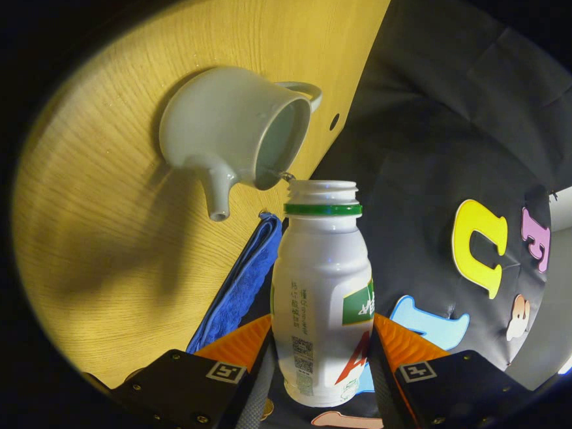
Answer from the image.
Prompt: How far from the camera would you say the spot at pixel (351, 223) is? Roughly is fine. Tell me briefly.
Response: Roughly 86 millimetres.

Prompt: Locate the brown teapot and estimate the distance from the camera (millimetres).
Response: I don't see the brown teapot anywhere in the frame.

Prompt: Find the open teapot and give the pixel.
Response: (228, 133)

